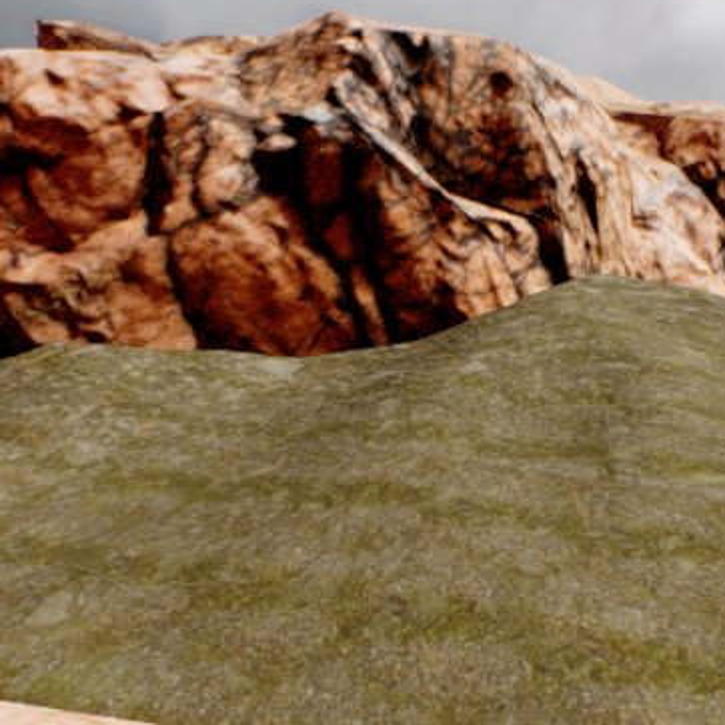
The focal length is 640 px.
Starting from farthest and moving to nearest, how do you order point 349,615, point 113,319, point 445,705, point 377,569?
point 113,319 > point 377,569 > point 349,615 > point 445,705

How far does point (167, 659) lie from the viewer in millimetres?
9668

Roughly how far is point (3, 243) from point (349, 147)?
13.2 metres

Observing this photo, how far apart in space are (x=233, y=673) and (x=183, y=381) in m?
14.8

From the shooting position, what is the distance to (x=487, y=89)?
28914 mm

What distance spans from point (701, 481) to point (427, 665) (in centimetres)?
730

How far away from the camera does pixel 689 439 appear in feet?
45.5

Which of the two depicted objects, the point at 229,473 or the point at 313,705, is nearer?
the point at 313,705

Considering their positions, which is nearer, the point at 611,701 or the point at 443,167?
the point at 611,701

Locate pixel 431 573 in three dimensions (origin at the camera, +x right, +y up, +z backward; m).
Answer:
(1.17, -3.52, -10.30)

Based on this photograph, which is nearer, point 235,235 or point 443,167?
point 235,235

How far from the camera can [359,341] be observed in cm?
2578

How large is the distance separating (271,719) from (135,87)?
2555 centimetres

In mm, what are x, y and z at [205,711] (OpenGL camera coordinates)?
(-2057, -4666, -8483)

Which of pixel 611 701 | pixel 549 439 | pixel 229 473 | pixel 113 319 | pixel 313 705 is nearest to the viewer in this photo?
pixel 611 701

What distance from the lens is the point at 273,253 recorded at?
25.3 m

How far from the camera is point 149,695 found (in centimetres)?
900

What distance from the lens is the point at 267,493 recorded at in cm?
1446

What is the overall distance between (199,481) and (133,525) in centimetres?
214

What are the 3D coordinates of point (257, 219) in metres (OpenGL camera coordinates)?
(-3.74, 5.23, -25.32)

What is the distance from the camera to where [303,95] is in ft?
89.3

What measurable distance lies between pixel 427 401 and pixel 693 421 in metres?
7.03

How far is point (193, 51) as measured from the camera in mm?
48700
